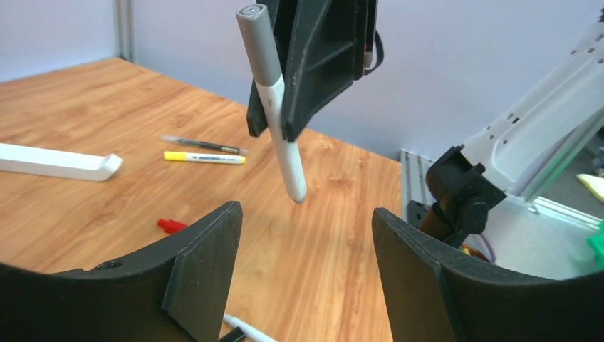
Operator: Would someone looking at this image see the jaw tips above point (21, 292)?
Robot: Yes.
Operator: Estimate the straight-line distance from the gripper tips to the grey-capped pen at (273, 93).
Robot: ~5.7 cm.
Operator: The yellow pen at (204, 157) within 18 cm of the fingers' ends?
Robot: No.
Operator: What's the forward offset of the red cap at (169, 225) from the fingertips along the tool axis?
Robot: ~9.8 cm.
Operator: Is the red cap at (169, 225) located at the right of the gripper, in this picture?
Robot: No.
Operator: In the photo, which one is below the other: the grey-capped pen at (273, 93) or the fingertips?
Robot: The fingertips.
